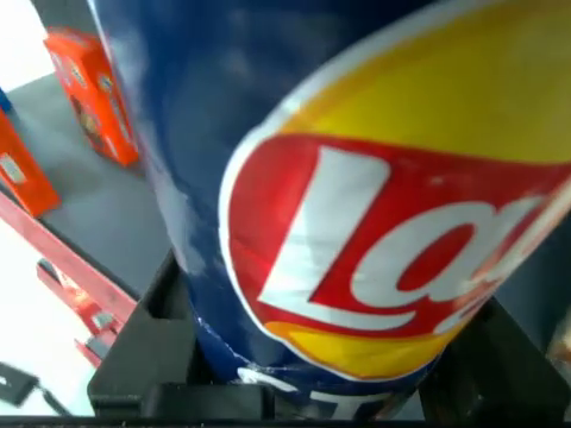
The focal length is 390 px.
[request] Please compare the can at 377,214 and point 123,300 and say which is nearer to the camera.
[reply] the can at 377,214
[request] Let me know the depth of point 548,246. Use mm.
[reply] 394 millimetres
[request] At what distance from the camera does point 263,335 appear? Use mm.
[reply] 62 millimetres
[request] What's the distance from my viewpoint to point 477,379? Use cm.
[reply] 7.2 centimetres
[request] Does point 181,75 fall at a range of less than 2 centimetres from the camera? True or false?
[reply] false
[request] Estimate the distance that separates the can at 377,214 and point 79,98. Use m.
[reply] 0.577 metres
